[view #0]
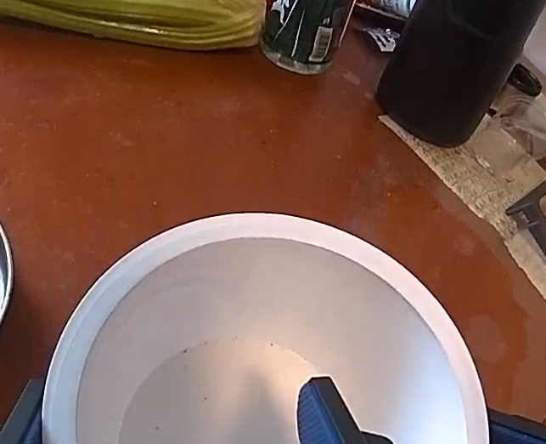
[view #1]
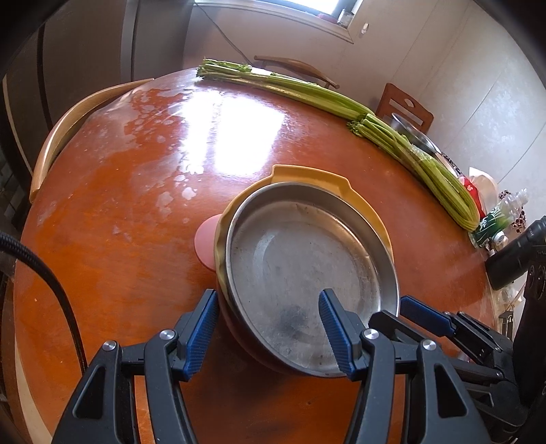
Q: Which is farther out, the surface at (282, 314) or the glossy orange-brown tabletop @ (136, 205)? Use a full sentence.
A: Between the surface at (282, 314) and the glossy orange-brown tabletop @ (136, 205), the greater distance from the camera belongs to the glossy orange-brown tabletop @ (136, 205).
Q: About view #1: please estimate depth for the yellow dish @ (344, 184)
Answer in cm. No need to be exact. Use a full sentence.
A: The camera depth at the yellow dish @ (344, 184) is 17 centimetres.
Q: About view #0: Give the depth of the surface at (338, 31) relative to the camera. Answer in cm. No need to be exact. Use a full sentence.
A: The surface at (338, 31) lies at roughly 43 centimetres from the camera.
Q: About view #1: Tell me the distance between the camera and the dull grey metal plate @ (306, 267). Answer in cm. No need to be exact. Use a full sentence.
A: The dull grey metal plate @ (306, 267) has a depth from the camera of 14 centimetres.
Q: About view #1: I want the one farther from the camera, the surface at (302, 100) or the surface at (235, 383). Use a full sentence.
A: Given the surface at (302, 100) and the surface at (235, 383), the farther one from the lens is the surface at (302, 100).
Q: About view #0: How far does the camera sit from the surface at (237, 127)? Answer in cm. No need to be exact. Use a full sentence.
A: By my estimate, the surface at (237, 127) is 37 centimetres from the camera.
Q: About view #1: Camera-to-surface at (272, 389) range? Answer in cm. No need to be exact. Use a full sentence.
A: The depth of the surface at (272, 389) is 12 centimetres.
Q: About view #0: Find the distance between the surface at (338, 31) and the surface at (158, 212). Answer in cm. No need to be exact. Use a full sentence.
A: The distance from the surface at (338, 31) to the surface at (158, 212) is 25 centimetres.
